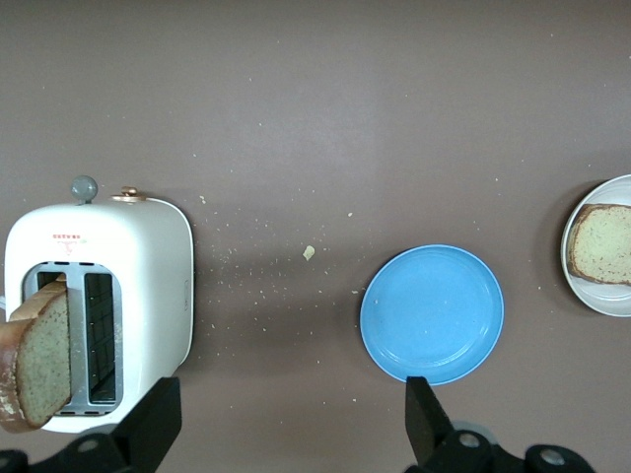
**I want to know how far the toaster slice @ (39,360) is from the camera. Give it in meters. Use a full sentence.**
The toaster slice @ (39,360) appears at a camera distance of 0.314 metres.

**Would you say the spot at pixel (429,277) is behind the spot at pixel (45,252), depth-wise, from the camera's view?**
Yes

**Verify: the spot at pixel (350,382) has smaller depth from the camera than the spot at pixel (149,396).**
No

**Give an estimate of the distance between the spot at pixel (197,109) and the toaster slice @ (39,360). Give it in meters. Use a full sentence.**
The 3D distance between the spot at pixel (197,109) and the toaster slice @ (39,360) comes to 0.327 metres.

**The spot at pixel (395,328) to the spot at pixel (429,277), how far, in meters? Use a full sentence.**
A string stretched from the spot at pixel (395,328) to the spot at pixel (429,277) would measure 0.086 metres.

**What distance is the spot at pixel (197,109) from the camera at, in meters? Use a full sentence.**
The range from the camera to the spot at pixel (197,109) is 0.487 metres.

